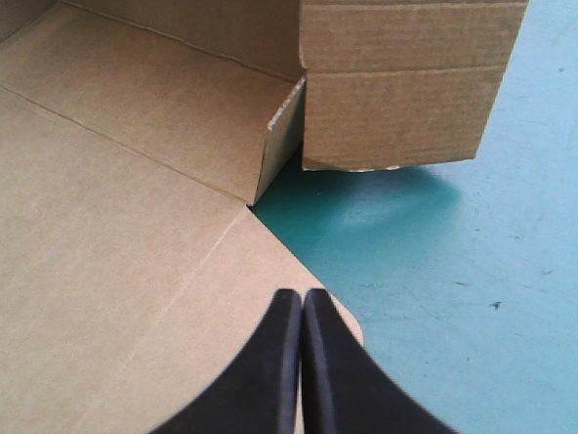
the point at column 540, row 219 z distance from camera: 26.6 centimeters
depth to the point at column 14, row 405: 23.8 centimeters
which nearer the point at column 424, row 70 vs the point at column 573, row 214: The point at column 424, row 70
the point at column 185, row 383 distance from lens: 23.6 centimeters
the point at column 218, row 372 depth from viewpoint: 23.7 centimeters
